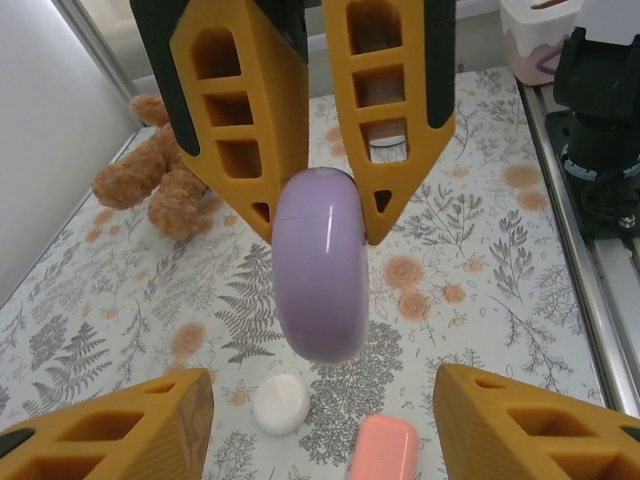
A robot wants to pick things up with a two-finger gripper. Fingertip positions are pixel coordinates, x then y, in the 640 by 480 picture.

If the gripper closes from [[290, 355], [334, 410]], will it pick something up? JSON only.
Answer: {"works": false, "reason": "slips"}

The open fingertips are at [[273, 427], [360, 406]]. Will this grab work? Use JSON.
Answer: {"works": false, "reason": "finger_hits_object"}

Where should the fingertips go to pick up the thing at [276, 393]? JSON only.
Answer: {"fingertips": [[253, 439], [312, 374]]}

